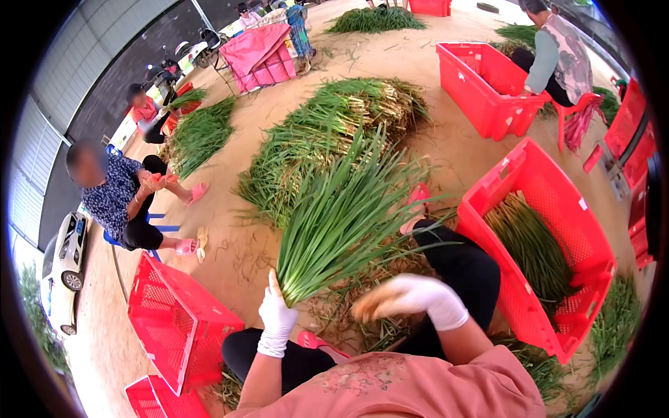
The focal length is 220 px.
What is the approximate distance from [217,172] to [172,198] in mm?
484

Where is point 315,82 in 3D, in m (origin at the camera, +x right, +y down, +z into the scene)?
(-0.149, -0.944, 1.416)

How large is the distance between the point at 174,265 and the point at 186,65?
6.654m

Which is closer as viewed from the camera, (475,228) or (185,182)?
(475,228)

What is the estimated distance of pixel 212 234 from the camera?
1041 millimetres

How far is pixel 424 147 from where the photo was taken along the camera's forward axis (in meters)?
0.945

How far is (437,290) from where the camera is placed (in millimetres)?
289

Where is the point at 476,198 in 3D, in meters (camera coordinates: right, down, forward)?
(0.362, -0.022, 0.465)

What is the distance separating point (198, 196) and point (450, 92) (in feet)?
5.582

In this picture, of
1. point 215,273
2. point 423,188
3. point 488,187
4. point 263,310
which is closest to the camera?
point 263,310

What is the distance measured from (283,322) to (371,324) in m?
0.418

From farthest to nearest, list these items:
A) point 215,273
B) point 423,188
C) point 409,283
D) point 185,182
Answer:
point 185,182, point 215,273, point 423,188, point 409,283

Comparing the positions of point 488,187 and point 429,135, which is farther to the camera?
point 429,135

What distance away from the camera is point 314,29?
224.2 cm

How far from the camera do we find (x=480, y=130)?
2.838ft

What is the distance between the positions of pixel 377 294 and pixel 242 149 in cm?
129.0

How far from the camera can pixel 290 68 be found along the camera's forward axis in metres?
1.436

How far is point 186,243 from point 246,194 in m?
0.471

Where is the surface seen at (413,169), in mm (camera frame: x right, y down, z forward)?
(345, -171, 901)

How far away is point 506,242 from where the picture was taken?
1.863ft

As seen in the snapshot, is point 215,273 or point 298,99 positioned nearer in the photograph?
point 215,273

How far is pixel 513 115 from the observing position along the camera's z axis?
0.674 meters

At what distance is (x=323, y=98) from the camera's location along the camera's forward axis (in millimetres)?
933
